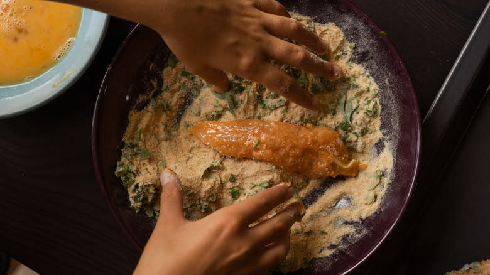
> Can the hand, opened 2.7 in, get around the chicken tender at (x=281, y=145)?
Yes.
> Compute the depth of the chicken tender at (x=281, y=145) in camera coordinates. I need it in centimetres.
44.1
